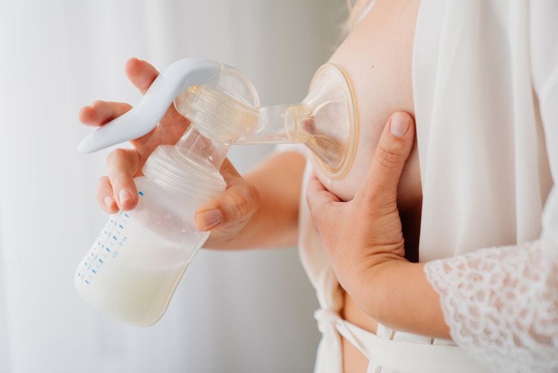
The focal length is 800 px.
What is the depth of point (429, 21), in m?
0.476
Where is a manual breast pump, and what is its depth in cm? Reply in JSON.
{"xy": [194, 175], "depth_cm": 49.4}
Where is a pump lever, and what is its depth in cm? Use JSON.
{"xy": [151, 103], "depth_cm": 47.6}
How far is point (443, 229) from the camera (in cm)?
49.8
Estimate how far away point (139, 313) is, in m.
0.502
